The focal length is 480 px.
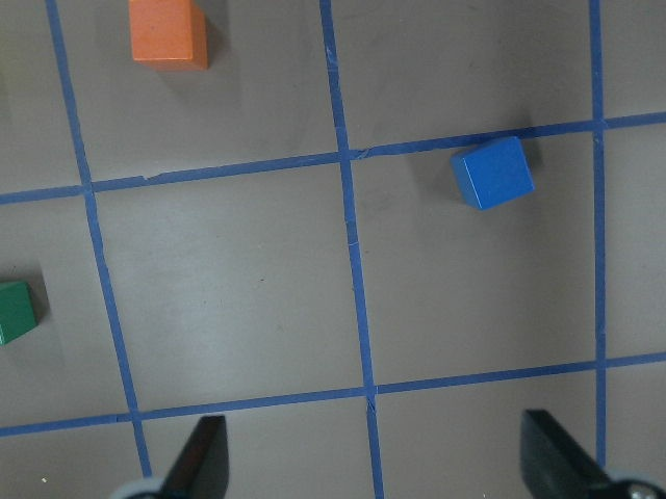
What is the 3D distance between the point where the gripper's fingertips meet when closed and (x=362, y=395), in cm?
35.5

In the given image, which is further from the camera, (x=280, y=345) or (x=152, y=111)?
(x=280, y=345)

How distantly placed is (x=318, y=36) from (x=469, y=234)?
0.233 metres

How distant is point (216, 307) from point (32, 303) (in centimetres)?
18.5

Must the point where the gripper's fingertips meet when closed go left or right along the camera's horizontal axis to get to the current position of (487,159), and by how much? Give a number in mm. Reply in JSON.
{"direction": "right", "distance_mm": 115}

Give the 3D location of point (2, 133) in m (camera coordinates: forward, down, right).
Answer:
(0.450, -0.106, -0.317)

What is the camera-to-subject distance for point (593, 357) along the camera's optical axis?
494mm

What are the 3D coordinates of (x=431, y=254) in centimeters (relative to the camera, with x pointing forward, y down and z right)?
(47.3, 0.8, 9.1)

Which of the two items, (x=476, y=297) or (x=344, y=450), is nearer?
(x=476, y=297)

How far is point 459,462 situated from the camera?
1.693ft

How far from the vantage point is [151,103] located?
0.446m

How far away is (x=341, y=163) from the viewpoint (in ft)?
1.498

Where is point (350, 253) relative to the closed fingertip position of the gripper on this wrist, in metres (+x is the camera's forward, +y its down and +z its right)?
(0.313, -0.053, 0.000)

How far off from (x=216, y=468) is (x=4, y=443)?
0.519 metres

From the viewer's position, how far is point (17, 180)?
0.458 m

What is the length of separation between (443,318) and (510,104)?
216 millimetres

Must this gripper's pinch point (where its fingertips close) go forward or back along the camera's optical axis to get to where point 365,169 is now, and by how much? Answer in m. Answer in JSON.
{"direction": "forward", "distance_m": 0.298}

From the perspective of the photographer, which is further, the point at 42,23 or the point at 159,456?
the point at 159,456

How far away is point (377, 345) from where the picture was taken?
0.491 metres

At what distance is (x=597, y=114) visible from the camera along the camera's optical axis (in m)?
0.448

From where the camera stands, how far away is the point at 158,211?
46.4cm

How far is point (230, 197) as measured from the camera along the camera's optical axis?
462 mm

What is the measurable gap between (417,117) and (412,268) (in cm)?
14.5

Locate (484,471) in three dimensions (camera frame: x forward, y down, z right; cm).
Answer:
(51.8, 24.3, 15.7)

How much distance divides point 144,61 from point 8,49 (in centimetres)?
14.9
